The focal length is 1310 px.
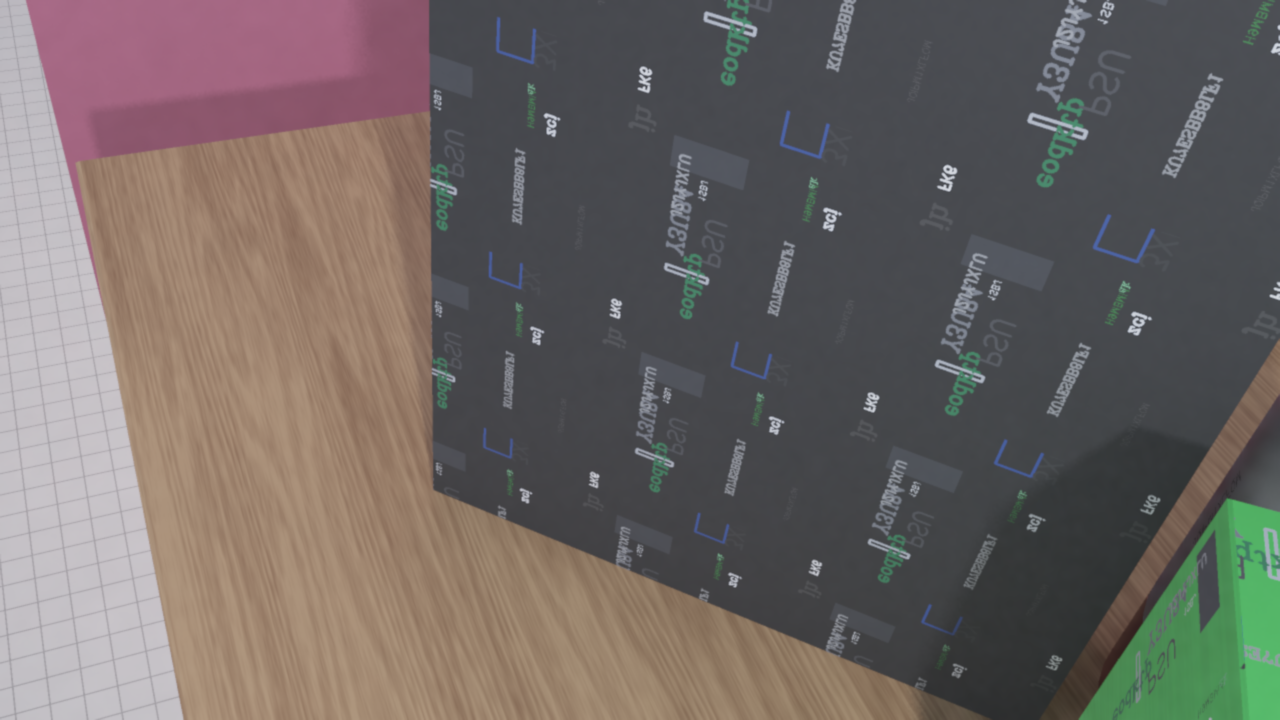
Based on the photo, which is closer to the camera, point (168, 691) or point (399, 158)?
point (399, 158)

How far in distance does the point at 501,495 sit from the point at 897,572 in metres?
0.138

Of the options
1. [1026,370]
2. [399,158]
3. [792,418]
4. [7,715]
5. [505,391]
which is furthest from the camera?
[7,715]

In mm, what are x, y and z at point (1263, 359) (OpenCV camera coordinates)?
(143, 0, 300)

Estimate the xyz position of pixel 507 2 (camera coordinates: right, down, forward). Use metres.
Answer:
(-0.032, -0.087, 0.319)

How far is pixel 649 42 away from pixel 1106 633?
273 millimetres

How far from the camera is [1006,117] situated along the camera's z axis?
0.287 metres

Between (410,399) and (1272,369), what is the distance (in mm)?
364

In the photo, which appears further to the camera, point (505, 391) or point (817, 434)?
point (505, 391)

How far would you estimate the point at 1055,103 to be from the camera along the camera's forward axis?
0.280 metres

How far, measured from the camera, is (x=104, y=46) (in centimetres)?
74.1

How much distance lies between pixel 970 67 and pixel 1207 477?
0.295m

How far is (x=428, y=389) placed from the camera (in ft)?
1.641

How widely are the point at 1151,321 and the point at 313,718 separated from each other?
0.266m

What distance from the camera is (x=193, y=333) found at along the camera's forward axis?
0.508 metres

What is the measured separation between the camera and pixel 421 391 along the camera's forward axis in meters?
0.499

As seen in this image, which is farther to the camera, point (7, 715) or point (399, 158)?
point (7, 715)

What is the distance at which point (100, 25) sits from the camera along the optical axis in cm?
73.2

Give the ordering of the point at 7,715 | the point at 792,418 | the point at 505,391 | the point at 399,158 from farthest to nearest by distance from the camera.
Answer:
the point at 7,715, the point at 399,158, the point at 505,391, the point at 792,418

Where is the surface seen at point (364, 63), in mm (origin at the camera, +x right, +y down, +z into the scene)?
(-172, -185, 815)

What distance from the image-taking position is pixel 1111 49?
0.880 feet

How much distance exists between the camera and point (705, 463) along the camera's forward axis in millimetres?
399
